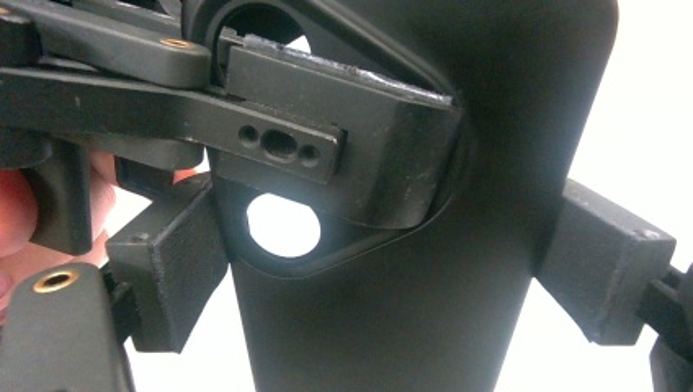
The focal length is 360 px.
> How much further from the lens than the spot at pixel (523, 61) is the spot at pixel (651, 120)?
192 millimeters
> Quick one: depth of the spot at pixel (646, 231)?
64 millimeters
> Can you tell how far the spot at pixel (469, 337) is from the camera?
89 millimeters
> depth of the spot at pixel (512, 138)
66 millimeters
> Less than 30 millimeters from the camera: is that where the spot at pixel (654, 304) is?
nope
